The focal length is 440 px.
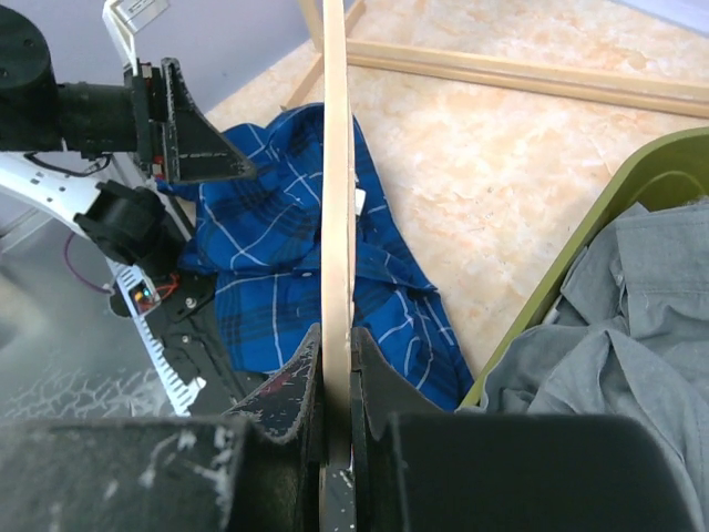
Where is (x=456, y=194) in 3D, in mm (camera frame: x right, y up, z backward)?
(134, 98, -565)

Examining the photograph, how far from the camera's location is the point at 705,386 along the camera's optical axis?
0.257 m

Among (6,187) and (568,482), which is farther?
(6,187)

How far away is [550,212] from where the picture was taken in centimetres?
52.2

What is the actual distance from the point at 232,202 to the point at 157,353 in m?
0.223

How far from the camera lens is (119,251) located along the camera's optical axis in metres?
0.507

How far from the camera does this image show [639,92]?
540 millimetres

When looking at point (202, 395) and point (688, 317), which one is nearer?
point (688, 317)

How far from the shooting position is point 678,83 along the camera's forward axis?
512mm

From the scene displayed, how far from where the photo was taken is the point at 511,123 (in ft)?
1.949

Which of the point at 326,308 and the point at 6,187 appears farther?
the point at 6,187

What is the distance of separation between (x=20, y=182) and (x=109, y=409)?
11.41 inches

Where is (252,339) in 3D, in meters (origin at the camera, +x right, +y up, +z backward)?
(-0.117, -0.080, -0.496)

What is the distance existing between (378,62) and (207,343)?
0.510 metres

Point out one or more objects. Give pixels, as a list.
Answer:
- hanger (338,166)

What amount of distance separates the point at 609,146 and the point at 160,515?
63.5 centimetres

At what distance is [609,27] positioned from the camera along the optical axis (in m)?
0.629

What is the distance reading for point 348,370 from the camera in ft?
0.324
